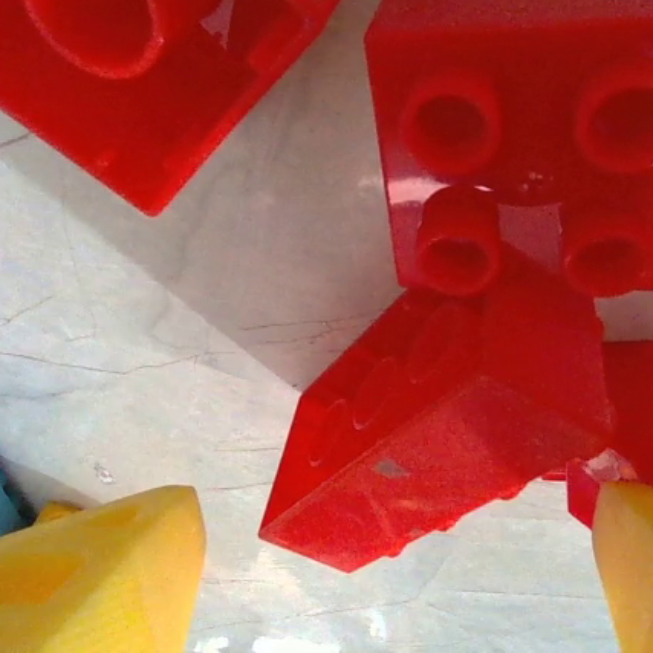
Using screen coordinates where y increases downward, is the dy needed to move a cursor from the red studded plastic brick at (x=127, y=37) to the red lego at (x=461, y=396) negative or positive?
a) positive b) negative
a
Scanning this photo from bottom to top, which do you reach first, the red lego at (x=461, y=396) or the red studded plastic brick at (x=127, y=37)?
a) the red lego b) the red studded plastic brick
a
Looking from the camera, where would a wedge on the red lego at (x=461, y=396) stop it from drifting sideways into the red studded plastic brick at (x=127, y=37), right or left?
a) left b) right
a
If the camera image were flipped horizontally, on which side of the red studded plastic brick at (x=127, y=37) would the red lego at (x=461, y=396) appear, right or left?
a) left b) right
a
